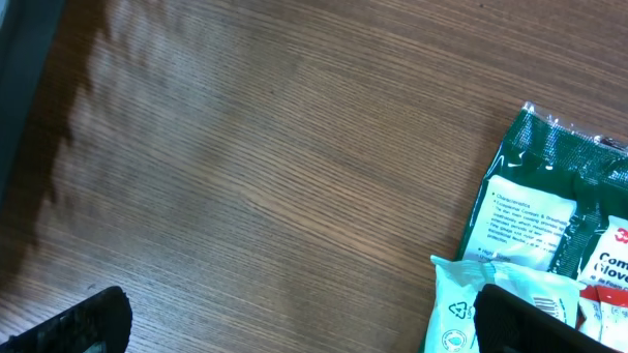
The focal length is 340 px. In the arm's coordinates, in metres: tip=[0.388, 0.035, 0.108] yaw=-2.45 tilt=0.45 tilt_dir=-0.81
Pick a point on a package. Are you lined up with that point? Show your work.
Package: pixel (548, 290)
Where the gripper would land: (309, 238)
Gap right in the picture ≈ 0.136 m
Gap up in the picture ≈ -0.024 m
Picture right, in the arm's axes = (cos(yaw), sin(yaw)) = (cos(-2.45), sin(-2.45)) = (-0.770, -0.638)
Picture up, in the arm's axes = (-sin(yaw), cos(yaw)) = (0.638, -0.770)
Move = gap right · picture right + gap up · picture up = 0.136 · (-0.770, -0.638) + (-0.024) · (0.638, -0.770) = (-0.120, -0.068) m
Goal = tip + move = (0.388, 0.035) + (-0.120, -0.068) = (0.268, -0.033) m
Length of the move = √((-0.120)² + (-0.068)²) = 0.138 m
Lined up (within 0.02 m)? 0.138 ≥ 0.02, so no
